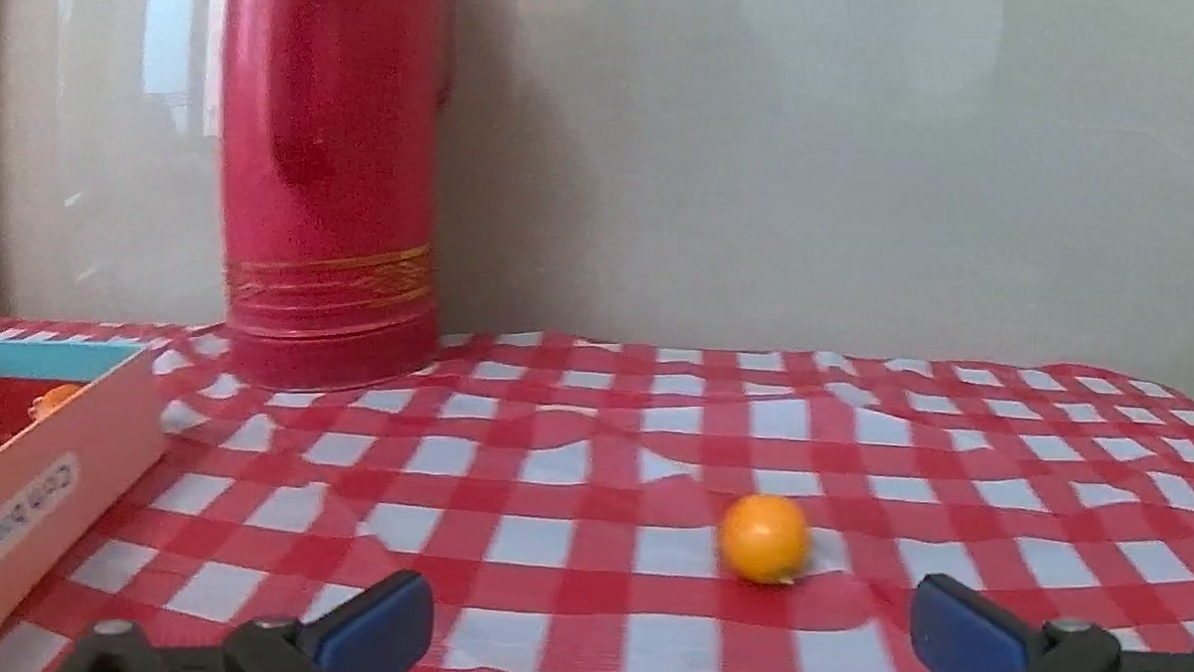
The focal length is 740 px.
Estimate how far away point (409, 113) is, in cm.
38.9
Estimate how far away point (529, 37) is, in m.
0.469
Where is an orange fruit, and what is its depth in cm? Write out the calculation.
Pixel: (762, 530)
Endpoints: (719, 539), (809, 539)
Apparent size = 809 − 719 = 90 px
Physical size ≈ 3.1 cm
Distance = focal length × physical size / apparent size = 740 × 3.1 / 90 = 25.5 cm
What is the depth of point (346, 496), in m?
0.294
